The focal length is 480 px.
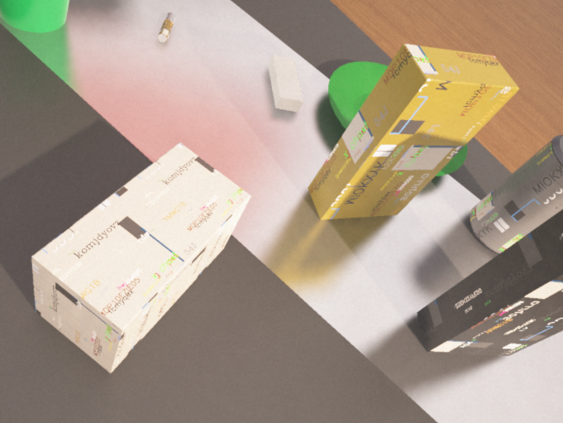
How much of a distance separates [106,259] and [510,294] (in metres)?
0.266

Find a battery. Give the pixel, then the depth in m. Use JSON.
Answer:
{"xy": [166, 27], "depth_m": 0.511}

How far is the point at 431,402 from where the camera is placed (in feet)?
1.242

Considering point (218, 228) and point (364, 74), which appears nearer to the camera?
point (218, 228)

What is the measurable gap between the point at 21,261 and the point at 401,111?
0.937 feet

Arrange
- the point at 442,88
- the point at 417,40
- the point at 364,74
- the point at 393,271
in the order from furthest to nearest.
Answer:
the point at 417,40
the point at 364,74
the point at 393,271
the point at 442,88

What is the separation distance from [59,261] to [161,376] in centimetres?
10.9

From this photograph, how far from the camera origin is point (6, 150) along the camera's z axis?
1.209 feet

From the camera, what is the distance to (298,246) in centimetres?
41.9

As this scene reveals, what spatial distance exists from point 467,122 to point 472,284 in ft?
0.410

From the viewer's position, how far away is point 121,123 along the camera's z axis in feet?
1.395

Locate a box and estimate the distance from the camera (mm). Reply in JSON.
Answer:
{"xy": [409, 130], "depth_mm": 364}

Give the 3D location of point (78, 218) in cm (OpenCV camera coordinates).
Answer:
(-15.5, 0.5, 35.8)

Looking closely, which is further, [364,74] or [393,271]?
[364,74]

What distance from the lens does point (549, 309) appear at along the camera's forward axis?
0.346 metres

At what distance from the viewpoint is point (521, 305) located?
0.335m

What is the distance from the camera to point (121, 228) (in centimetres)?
28.2

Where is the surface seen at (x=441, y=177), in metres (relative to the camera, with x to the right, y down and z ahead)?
(0.183, -0.039, 0.551)

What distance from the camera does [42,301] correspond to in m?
0.289

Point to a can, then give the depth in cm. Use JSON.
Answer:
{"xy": [535, 192], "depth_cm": 44.8}
